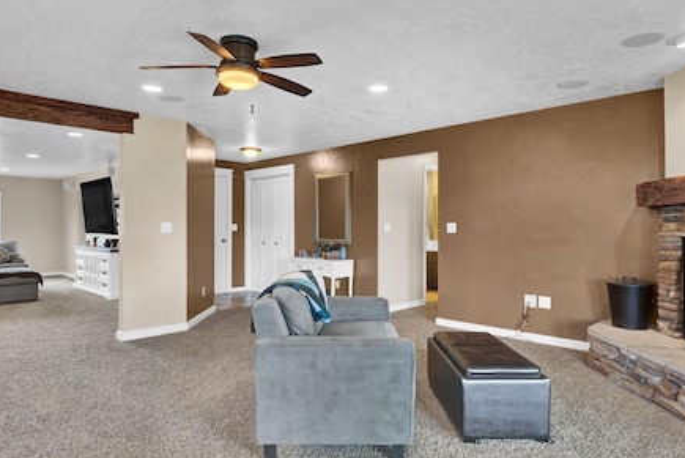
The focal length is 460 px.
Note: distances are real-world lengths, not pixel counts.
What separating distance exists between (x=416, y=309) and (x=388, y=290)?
0.50 metres

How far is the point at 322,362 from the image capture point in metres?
2.24

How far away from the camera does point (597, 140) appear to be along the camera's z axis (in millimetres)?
4364

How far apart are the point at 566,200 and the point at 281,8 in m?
3.36

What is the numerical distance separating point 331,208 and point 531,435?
4578mm

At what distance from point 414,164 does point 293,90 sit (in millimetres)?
3767

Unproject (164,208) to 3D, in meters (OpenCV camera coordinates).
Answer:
(-1.92, -0.22, 4.93)

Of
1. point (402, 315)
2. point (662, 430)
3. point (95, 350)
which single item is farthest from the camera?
point (402, 315)

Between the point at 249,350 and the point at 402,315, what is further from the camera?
the point at 402,315

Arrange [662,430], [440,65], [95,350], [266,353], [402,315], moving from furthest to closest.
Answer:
[402,315], [95,350], [440,65], [662,430], [266,353]

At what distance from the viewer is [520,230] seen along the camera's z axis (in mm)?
4878

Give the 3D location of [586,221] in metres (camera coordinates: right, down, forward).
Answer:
(2.28, -0.07, 4.44)

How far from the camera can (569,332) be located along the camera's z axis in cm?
453

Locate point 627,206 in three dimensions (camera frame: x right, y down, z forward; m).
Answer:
(2.51, -0.19, 4.20)

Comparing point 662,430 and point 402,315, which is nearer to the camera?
point 662,430

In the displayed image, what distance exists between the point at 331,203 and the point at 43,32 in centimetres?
439

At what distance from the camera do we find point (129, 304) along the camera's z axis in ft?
15.3

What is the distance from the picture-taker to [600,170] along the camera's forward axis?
435 centimetres

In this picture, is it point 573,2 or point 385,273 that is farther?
point 385,273

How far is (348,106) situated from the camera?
4473 millimetres

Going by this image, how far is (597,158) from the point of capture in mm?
4359

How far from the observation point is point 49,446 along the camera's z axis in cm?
241

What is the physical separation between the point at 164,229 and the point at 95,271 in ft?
12.8
